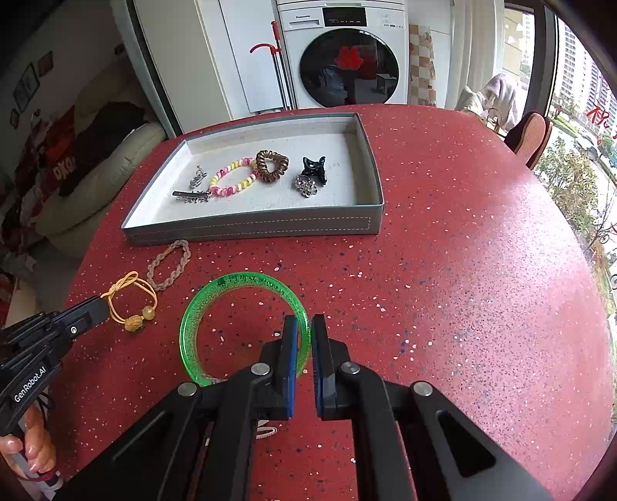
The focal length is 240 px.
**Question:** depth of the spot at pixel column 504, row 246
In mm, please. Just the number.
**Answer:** 179

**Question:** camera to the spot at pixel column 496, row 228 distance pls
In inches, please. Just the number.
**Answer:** 7.5

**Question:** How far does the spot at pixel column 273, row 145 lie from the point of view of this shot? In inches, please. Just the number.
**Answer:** 12.7

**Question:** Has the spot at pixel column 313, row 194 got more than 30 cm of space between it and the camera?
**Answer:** No.

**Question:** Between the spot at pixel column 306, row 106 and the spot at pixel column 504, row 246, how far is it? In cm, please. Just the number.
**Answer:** 120.6

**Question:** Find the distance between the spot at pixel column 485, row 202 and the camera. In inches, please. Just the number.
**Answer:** 8.4

